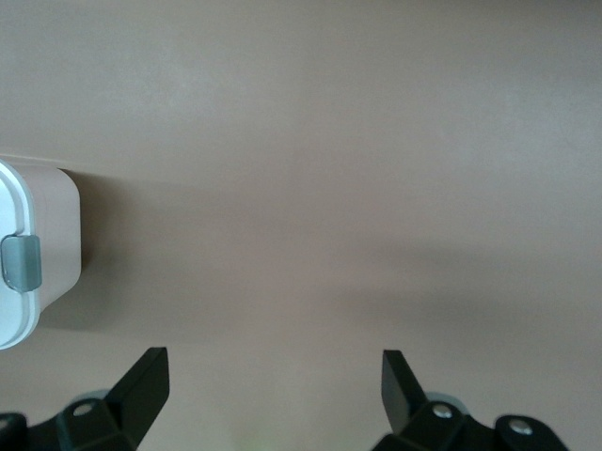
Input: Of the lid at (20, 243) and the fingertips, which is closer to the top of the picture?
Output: the lid at (20, 243)
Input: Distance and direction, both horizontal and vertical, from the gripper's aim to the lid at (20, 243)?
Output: left 30.6 centimeters; up 1.2 centimeters
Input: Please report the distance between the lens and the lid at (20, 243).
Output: approx. 40.7 centimeters
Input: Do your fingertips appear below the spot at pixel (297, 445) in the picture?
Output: no
